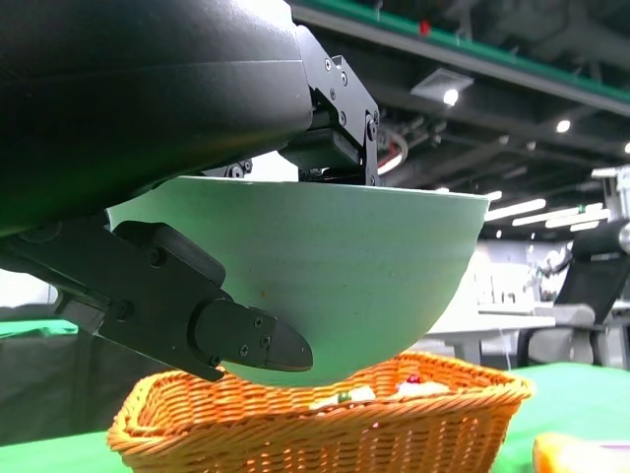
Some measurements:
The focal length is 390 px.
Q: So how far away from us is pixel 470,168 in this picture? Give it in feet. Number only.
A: 18.1
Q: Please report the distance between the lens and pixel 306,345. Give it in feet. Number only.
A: 0.5
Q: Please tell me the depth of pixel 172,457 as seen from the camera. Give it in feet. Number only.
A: 0.6
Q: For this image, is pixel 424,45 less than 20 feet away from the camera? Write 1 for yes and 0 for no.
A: 1
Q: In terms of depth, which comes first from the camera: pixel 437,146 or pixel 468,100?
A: pixel 468,100
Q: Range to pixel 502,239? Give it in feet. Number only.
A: 19.1
